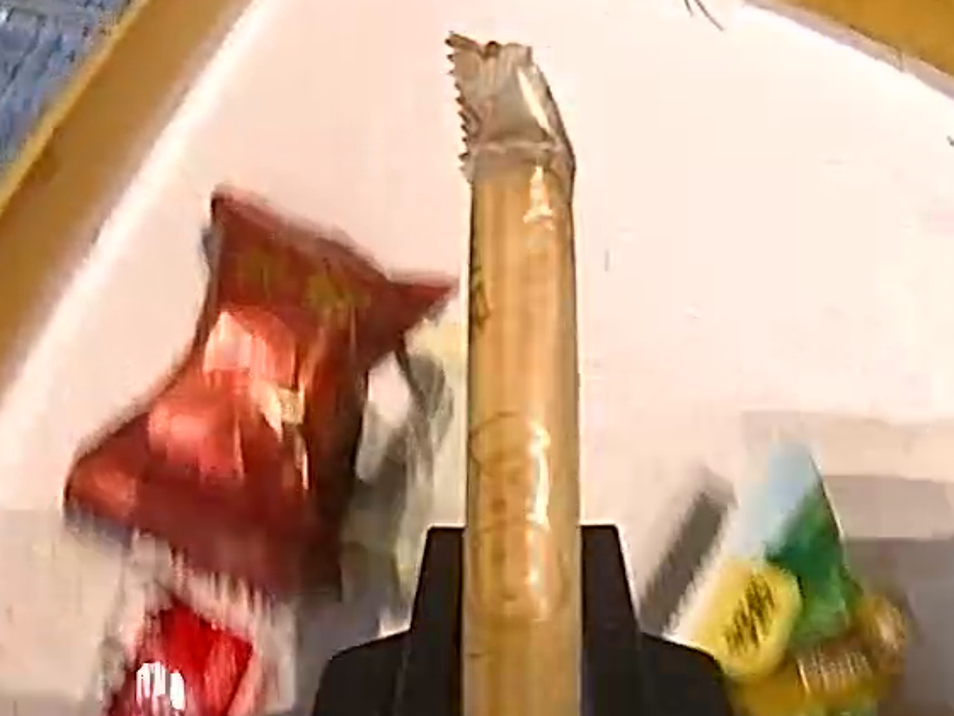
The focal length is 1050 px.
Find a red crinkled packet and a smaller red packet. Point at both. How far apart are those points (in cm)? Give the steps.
Red crinkled packet: at (252, 403), depth ≈ 16.6 cm
Smaller red packet: at (167, 710), depth ≈ 14.7 cm
Offset across the image ≈ 4.8 cm
Depth offset = 16.6 - 14.7 = 1.9 cm
Distance = sqrt(offset across the image^2 + depth offset^2) = sqrt(4.8^2 + 1.9^2) = 5.2 cm
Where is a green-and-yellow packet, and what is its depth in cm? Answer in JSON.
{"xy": [789, 590], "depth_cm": 16.4}
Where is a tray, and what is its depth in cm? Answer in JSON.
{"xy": [14, 232], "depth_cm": 16.3}
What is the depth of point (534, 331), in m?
0.09
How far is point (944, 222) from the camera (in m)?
0.26
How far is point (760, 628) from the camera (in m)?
0.16
